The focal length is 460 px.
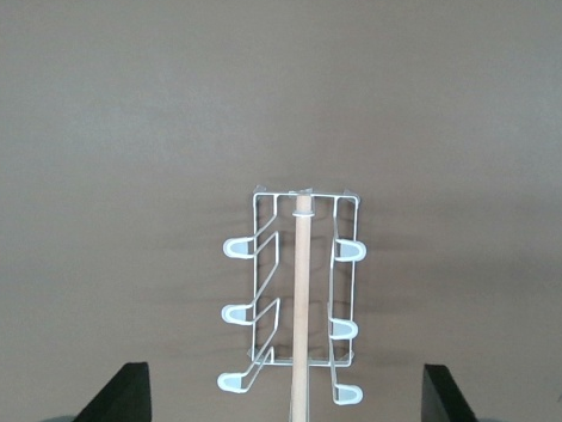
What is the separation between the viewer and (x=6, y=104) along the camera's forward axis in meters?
0.612

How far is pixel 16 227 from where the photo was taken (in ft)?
2.070

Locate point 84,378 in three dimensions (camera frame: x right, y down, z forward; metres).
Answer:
(-0.269, 0.230, 0.650)

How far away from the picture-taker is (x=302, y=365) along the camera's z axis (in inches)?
17.33

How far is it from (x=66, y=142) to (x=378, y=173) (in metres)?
0.403

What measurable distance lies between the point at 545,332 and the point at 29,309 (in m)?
0.698

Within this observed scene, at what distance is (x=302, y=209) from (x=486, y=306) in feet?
1.100

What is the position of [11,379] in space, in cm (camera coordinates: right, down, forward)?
(-37.0, 23.2, 65.8)

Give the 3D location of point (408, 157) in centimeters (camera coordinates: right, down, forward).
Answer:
(16.4, -6.9, 58.2)

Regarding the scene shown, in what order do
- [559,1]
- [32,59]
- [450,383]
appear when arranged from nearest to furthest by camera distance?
1. [450,383]
2. [559,1]
3. [32,59]

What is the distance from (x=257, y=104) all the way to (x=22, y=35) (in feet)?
0.999

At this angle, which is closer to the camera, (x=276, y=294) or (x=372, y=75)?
(x=372, y=75)

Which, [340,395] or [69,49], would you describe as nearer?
[340,395]

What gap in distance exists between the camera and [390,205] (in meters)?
0.591

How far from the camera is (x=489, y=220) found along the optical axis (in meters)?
0.583

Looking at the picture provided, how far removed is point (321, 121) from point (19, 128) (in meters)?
0.386

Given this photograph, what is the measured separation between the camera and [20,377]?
0.656 m

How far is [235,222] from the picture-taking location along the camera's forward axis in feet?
1.997

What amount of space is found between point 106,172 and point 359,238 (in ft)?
1.109

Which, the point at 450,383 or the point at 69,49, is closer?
the point at 450,383

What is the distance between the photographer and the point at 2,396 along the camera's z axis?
66.1 cm

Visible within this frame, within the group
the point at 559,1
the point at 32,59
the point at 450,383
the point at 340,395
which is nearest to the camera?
the point at 450,383

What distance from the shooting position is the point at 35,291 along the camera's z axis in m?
0.640
